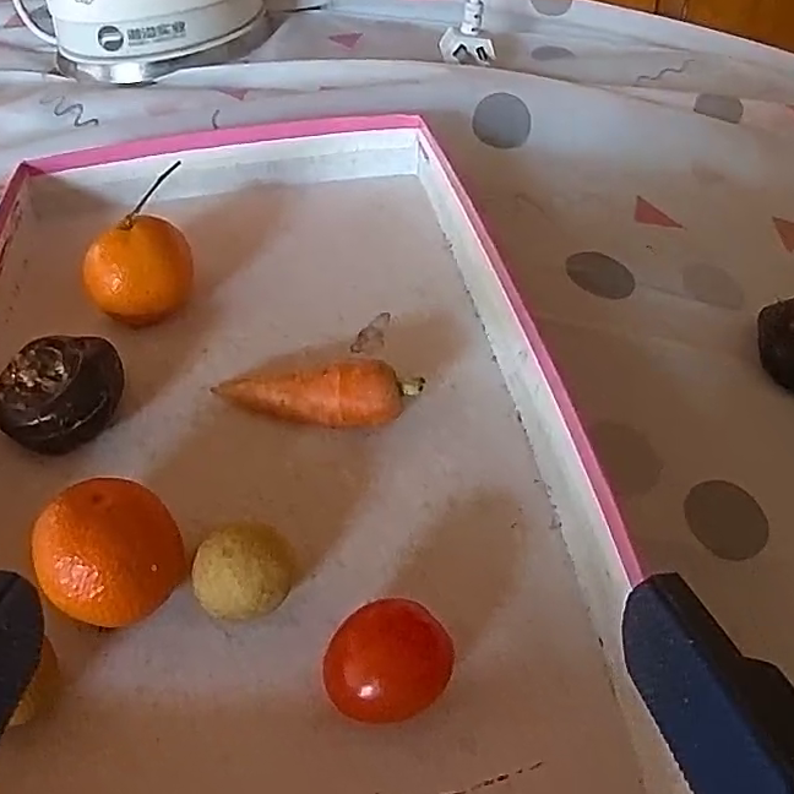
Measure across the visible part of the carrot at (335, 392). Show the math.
Physical span ≈ 6.5 cm
Opposite edges: (216, 392), (418, 392)
Span in pixels = 418 - 216 = 202 px
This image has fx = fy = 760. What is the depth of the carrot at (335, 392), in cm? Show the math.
Depth = focal length · physical span / span in pixels = 760 · 6.5 / 202 = 24.5 cm
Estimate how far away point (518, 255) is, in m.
0.302
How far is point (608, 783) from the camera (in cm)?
15.4
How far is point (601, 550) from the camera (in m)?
0.184
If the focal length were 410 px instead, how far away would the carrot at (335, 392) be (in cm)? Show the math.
Depth = focal length · physical span / span in pixels = 410 · 6.5 / 202 = 13.2 cm
